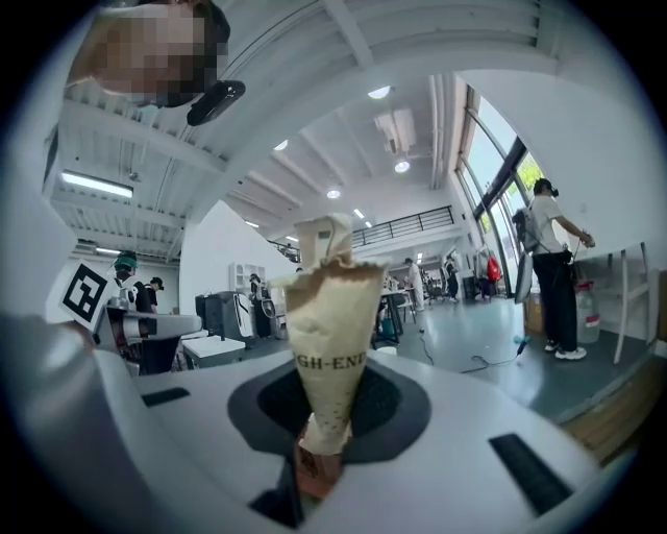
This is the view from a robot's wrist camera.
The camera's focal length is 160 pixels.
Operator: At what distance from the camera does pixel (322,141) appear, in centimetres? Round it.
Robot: roughly 485 centimetres
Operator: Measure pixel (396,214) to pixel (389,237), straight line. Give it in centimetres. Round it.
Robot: roughly 110 centimetres
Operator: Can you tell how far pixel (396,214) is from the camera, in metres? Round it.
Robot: roughly 6.55 metres
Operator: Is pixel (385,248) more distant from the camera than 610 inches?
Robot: no
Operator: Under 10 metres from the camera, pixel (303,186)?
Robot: yes
